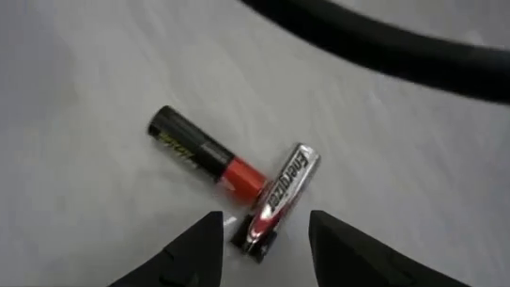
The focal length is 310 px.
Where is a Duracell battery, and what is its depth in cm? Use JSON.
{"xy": [194, 147], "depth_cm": 12.2}
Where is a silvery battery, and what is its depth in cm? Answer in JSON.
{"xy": [255, 235], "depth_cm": 12.2}
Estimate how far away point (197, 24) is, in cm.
14.9
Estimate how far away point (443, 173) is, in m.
0.157
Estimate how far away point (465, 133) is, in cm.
16.5
